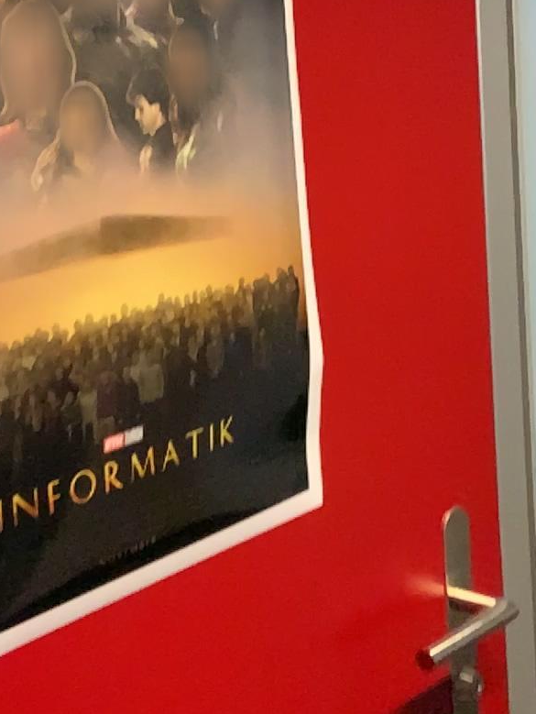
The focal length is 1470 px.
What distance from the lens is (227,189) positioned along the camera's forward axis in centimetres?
105

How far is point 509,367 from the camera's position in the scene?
4.58 ft

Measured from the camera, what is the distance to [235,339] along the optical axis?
3.52ft

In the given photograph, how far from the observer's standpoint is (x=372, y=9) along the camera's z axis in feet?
3.85

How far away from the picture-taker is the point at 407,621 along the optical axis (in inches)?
51.5

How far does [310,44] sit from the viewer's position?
3.66 ft

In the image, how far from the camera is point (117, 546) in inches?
39.8
